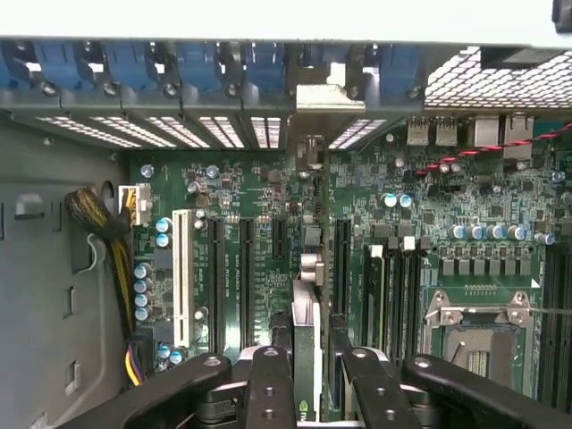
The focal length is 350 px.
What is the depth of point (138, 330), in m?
0.23
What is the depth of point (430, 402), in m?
0.09
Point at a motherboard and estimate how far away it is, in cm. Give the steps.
Location: (438, 240)
Edge pixels: (133, 239), (554, 267)
Size in the image = √((554 - 133)² + (267 - 239)²) = 422 px
True size ≈ 28.0 cm
Depth = focal length × true size / size in the image = 350 × 28.0 / 422 = 23.2 cm
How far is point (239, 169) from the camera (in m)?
0.23
